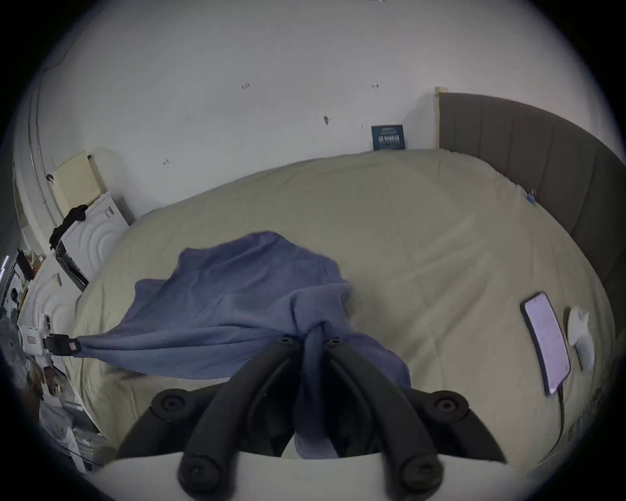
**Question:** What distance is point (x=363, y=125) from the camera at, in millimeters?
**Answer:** Looks like 766 millimeters.

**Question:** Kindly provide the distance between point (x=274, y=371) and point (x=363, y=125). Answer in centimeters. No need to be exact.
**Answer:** Just about 101 centimeters.

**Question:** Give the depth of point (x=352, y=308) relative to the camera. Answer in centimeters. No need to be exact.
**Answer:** I'd estimate 23 centimeters.

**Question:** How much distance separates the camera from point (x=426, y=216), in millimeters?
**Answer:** Depth: 329 millimeters.

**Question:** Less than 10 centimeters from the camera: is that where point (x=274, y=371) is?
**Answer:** Yes.

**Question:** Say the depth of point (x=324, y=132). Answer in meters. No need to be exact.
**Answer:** 0.80 meters.

